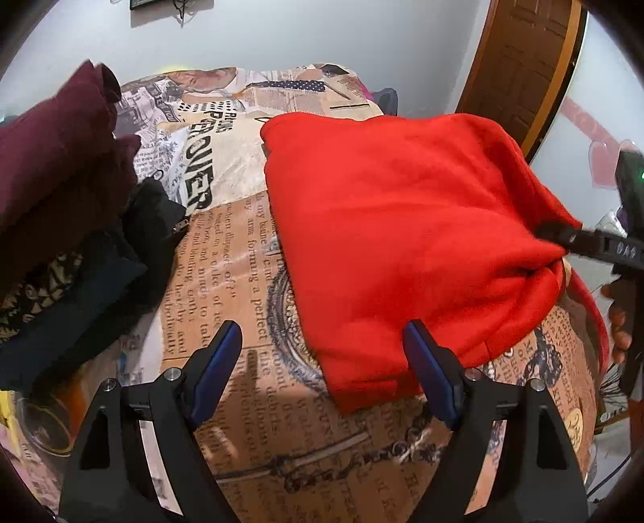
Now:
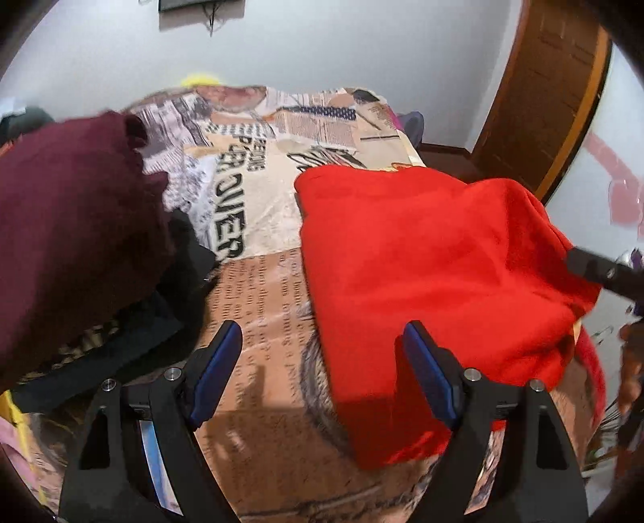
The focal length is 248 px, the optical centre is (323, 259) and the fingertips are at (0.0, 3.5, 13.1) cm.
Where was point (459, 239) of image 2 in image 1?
[429, 164]
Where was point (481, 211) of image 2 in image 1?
[450, 139]
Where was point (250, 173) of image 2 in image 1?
[219, 134]
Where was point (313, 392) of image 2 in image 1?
[281, 326]
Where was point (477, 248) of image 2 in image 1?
[449, 171]
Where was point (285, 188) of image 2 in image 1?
[252, 142]
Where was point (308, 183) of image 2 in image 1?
[273, 130]
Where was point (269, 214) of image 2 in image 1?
[236, 165]
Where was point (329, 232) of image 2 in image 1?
[295, 169]
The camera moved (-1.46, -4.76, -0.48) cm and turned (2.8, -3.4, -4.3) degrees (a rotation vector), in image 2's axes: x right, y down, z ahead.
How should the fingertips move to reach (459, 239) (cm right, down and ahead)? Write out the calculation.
In image 1: (429, 164)
Lens distortion: too large to triangulate
Estimated depth: about 16.5 cm
Right of the camera: about 10.3 cm
Down from the camera: about -1.5 cm
Offset = (right, down, depth) - fingertips = (10.3, -1.5, 16.5) - (0.0, 3.5, 13.1) = (10.3, -5.0, 3.4) cm
Would the fingertips close on that exact spot? no
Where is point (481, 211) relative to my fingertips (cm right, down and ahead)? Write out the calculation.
In image 1: (450, 139)
Lens distortion: too large to triangulate
Estimated depth: about 17.2 cm
Right of the camera: about 13.1 cm
Down from the camera: about -4.0 cm
Offset = (right, down, depth) - fingertips = (13.1, -4.0, 17.2) - (0.0, 3.5, 13.1) = (13.1, -7.5, 4.1) cm
Would the fingertips close on that exact spot? no
